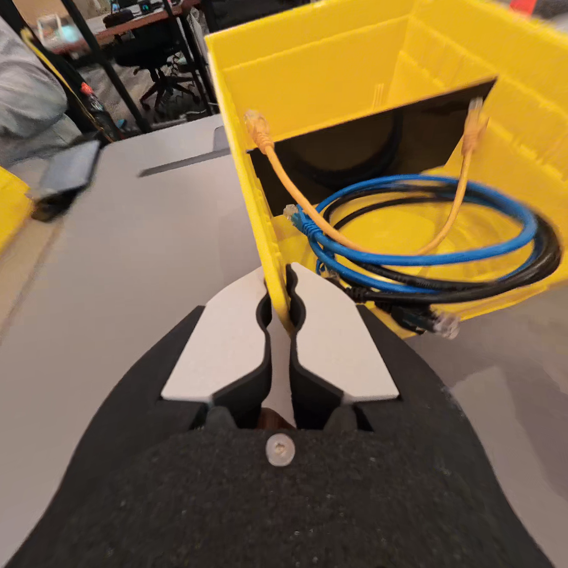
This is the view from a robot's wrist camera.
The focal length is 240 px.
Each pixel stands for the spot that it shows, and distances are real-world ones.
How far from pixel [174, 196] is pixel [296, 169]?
around 27.0 cm
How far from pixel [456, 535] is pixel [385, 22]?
around 36.2 cm
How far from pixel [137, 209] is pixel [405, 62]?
around 41.3 cm
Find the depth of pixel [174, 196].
around 39.1 cm
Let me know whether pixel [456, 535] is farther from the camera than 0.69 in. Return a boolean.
true
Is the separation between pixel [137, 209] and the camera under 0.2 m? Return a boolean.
false
